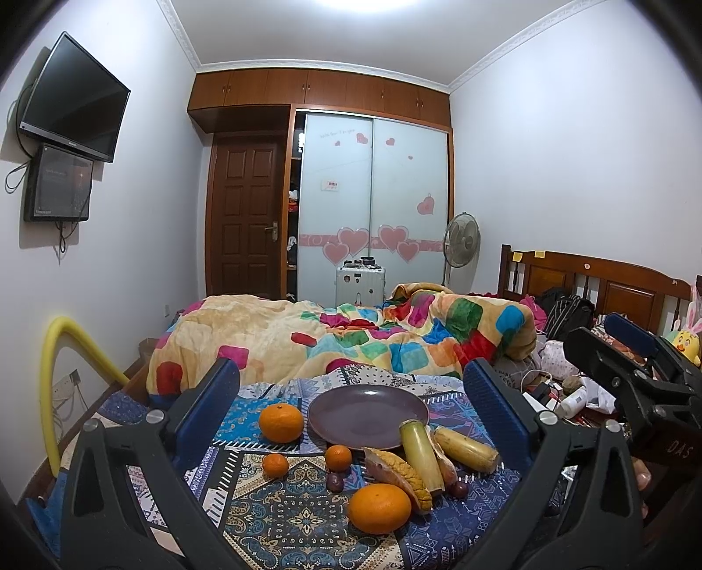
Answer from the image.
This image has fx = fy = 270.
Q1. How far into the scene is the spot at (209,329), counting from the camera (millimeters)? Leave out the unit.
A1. 757

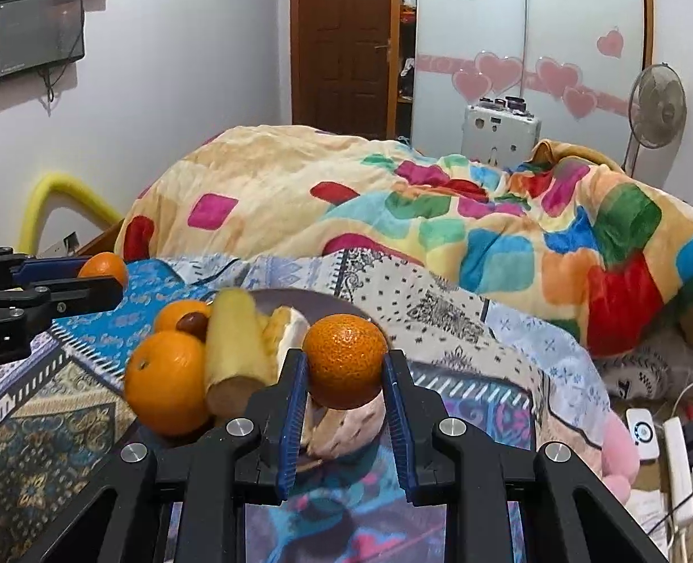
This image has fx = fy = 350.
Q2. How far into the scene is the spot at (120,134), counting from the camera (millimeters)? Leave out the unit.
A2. 1205

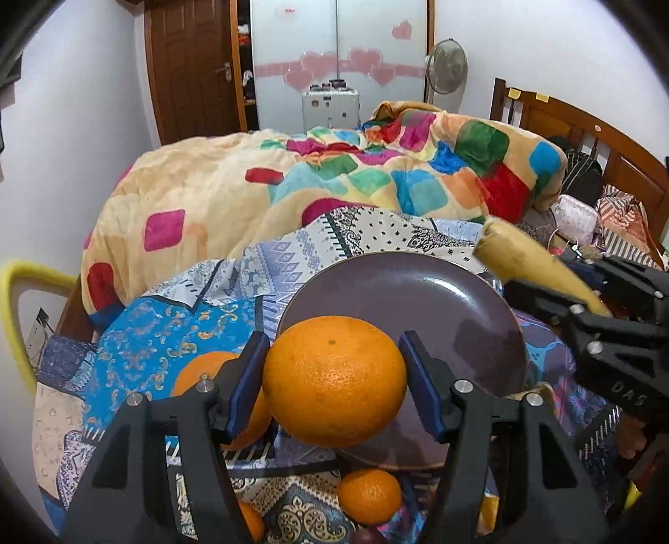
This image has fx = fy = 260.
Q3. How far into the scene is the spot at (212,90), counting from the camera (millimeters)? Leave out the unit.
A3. 1725

